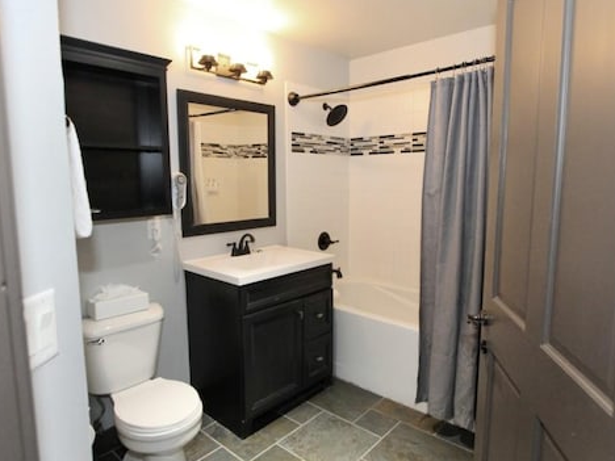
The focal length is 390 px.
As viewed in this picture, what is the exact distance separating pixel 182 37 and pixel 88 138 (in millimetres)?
797

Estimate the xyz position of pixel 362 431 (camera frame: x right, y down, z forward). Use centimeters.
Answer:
(31, 114, 227)

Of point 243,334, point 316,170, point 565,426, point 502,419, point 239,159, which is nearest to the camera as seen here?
point 565,426

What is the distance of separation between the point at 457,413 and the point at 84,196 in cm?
210

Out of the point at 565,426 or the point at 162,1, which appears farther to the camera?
the point at 162,1

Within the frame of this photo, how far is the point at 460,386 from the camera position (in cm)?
215

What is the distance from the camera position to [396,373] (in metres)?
2.53

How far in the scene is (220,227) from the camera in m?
2.54

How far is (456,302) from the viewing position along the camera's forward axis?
2.13 metres

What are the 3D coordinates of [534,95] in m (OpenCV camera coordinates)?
(0.58, -0.35, 0.99)

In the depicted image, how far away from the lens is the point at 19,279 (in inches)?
21.3

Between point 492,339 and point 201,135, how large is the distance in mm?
1917

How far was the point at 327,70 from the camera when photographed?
316 cm

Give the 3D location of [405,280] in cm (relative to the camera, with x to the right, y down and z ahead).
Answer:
(80, 40, 322)

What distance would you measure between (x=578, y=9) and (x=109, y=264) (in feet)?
7.02

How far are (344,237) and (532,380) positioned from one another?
8.33ft

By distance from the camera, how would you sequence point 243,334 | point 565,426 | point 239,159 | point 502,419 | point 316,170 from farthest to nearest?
point 316,170
point 239,159
point 243,334
point 502,419
point 565,426

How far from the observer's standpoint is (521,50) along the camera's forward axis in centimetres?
109

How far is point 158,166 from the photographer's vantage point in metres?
2.21

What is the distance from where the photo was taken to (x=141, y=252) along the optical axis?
2.18 meters

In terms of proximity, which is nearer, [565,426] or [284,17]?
[565,426]

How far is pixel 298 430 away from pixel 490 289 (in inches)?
59.2

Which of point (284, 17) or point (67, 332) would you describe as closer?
point (67, 332)
